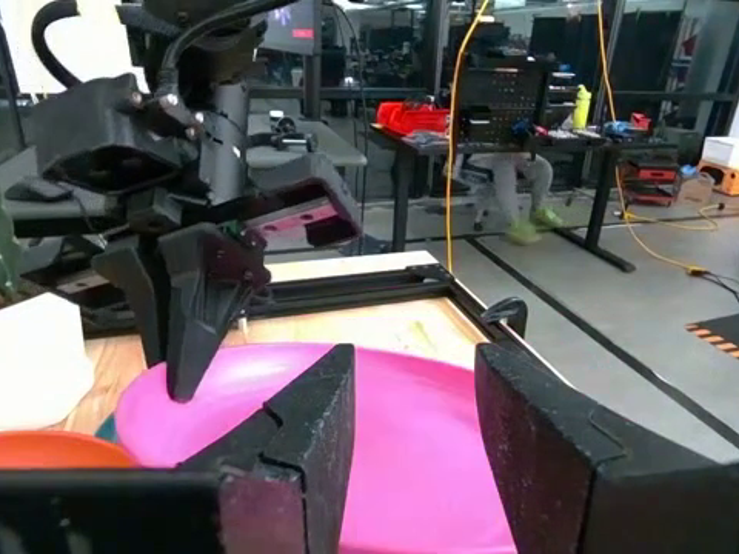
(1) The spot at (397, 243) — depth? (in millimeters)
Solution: ~2984 mm
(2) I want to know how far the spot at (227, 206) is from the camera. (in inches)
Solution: ~10.0 in
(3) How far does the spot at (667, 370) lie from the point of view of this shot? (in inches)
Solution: ~86.0 in
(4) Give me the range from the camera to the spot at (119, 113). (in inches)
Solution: ~8.6 in
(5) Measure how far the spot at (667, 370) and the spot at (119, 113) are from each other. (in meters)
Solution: ~2.475 m
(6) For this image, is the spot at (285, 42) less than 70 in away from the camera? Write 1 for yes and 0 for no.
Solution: 1
